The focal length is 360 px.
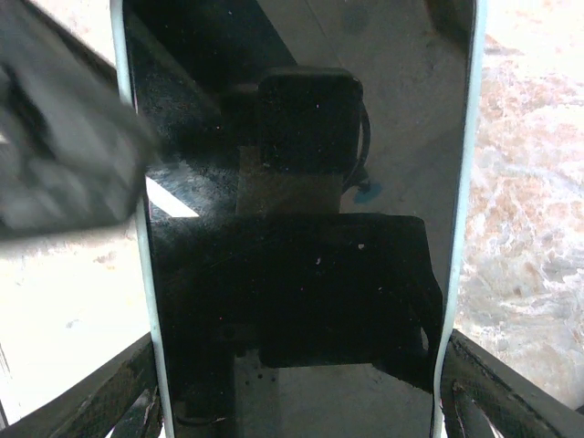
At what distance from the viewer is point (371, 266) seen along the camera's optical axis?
83mm

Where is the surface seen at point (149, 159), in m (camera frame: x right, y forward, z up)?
(-0.031, 0.075, 0.013)

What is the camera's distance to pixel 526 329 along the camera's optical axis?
218 mm

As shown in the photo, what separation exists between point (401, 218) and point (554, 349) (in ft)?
0.67

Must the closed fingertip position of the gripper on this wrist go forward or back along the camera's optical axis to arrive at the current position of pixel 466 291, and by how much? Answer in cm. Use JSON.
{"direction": "forward", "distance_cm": 13.3}

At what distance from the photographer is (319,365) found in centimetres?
8.9

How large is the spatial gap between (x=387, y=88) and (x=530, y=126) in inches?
9.32

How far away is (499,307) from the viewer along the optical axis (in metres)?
0.22

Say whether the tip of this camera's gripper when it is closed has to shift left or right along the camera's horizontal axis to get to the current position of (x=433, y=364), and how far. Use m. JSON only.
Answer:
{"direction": "right", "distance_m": 0.033}

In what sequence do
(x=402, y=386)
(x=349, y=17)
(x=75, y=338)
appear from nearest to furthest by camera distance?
(x=349, y=17)
(x=402, y=386)
(x=75, y=338)

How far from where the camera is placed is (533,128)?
25.2 centimetres

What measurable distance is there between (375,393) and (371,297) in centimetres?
2.7

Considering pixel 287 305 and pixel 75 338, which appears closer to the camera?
pixel 287 305

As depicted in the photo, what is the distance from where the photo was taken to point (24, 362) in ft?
0.81

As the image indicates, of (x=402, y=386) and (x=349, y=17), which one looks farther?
(x=402, y=386)

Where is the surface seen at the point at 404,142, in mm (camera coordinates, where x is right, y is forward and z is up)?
(23, 76, 16)

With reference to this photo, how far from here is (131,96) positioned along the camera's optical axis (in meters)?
0.07

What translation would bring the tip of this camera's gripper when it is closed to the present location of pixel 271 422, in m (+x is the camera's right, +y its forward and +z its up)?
(-0.008, -0.003, -0.018)

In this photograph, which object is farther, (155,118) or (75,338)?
(75,338)

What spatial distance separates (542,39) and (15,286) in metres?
0.44

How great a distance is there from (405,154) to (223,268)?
4.8 centimetres

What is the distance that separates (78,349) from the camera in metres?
0.25

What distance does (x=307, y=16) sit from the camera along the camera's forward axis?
0.07 metres

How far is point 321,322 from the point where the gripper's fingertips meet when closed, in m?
0.01

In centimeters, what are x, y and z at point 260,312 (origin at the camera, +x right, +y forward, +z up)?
(-0.8, 8.5, -2.2)

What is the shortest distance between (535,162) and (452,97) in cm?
21.8

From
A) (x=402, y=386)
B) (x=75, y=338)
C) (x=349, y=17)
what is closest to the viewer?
(x=349, y=17)
